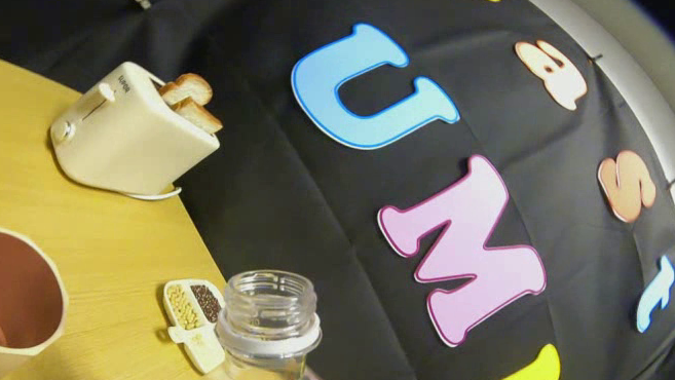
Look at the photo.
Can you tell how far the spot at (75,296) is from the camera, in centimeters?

Looks like 24 centimeters.

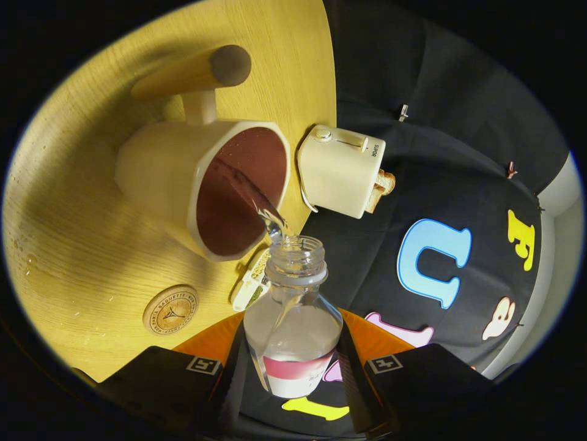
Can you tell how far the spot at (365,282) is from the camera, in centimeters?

Looks like 56 centimeters.

